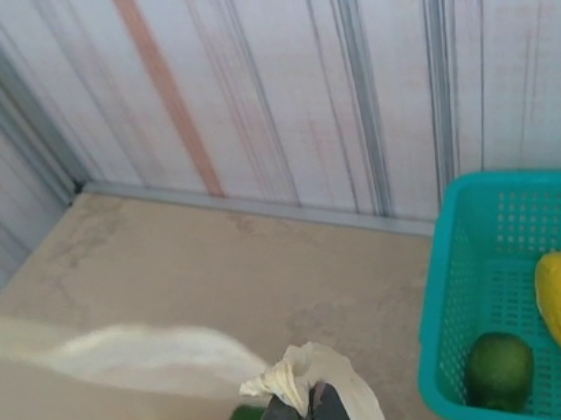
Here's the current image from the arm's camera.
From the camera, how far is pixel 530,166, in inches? 22.1 inches from the camera.
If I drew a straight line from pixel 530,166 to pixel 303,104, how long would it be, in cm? Roughly 25.8 centimeters in a straight line.
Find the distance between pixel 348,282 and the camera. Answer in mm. Pixel 348,282 sits about 629 millimeters away.
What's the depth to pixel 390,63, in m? Estimated at 0.541 meters.
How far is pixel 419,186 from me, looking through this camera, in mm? About 648 millimeters from the camera.
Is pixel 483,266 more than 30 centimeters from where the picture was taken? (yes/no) Yes.
